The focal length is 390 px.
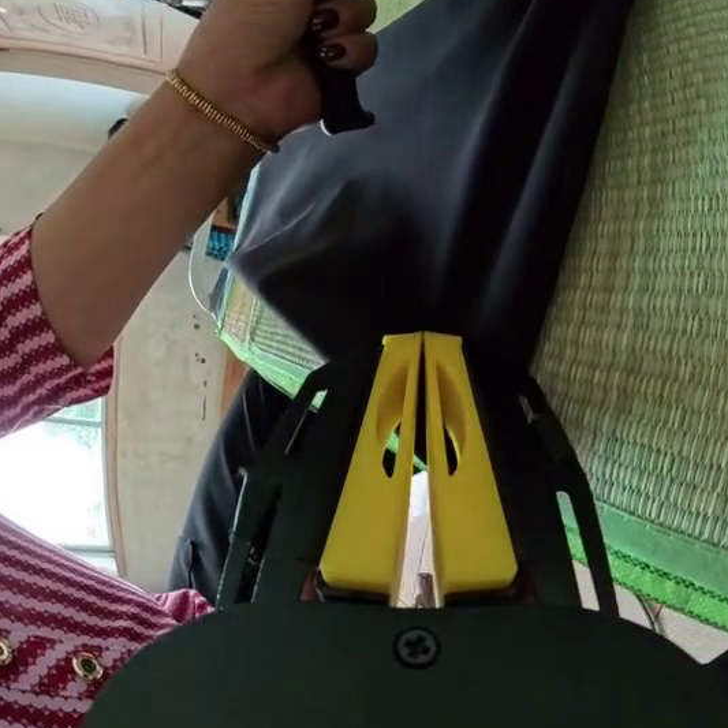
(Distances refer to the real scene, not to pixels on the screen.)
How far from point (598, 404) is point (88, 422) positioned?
3.700 metres

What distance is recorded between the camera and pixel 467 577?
0.060m

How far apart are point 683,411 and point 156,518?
3.720 meters

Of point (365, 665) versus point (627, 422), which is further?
point (627, 422)

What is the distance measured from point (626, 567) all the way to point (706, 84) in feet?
0.719

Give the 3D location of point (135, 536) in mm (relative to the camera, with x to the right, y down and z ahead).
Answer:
(-2044, 1495, 2945)

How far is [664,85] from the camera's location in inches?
4.59

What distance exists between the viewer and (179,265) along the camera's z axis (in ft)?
8.924

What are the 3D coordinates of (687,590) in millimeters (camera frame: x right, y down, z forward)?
(119, 90, 99)

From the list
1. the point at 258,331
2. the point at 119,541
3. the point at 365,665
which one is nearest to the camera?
the point at 365,665

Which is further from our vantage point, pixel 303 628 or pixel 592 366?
pixel 592 366

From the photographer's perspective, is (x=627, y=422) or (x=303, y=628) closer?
(x=303, y=628)

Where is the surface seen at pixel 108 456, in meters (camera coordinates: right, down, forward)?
(-2.104, 0.755, 2.781)

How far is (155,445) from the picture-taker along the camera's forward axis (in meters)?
2.920

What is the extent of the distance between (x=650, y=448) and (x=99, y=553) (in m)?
4.248

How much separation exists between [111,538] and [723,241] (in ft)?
13.154

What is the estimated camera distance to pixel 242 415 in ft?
1.557

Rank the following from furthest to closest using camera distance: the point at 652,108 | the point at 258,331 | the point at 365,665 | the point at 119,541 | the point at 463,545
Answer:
1. the point at 119,541
2. the point at 258,331
3. the point at 652,108
4. the point at 463,545
5. the point at 365,665

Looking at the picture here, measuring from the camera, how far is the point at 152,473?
2944mm

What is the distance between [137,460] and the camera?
2.879 m

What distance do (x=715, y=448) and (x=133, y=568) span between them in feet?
13.439

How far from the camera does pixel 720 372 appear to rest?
0.328 feet

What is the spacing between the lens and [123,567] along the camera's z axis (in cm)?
293.2
